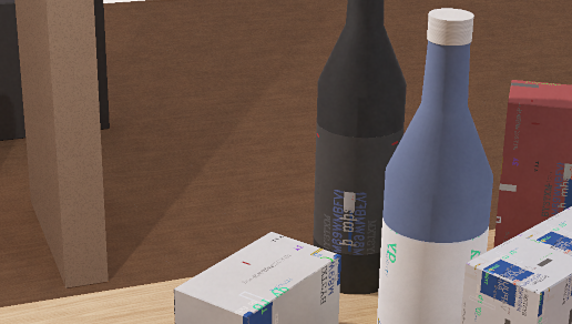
Operator: How far into the scene is the bottle at (431, 226), counting from the camera?
Robot: roughly 80.3 cm
Operator: Depth estimate for the box at (553, 151), please.
Robot: roughly 101.7 cm
Operator: I'm checking: point (101, 270) further than 130 cm from the camera? True or false?
Robot: true
